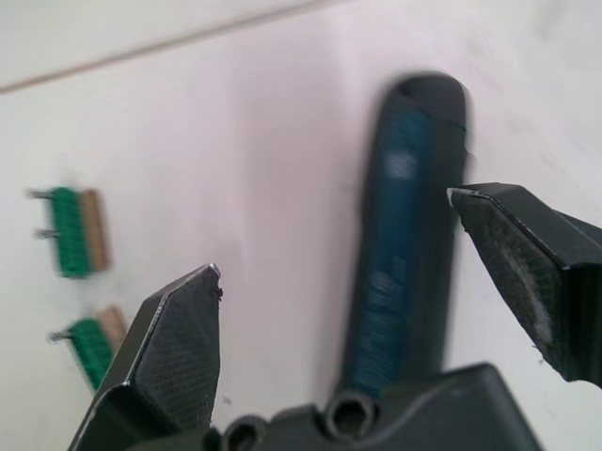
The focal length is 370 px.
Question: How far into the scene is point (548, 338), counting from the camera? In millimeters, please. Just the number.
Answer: 68

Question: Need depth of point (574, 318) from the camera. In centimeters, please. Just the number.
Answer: 6

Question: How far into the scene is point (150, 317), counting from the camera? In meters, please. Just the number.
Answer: 0.08

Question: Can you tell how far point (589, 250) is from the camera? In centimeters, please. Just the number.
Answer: 6

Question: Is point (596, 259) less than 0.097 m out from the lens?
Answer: yes

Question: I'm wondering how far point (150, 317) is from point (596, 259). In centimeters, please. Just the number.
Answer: 8

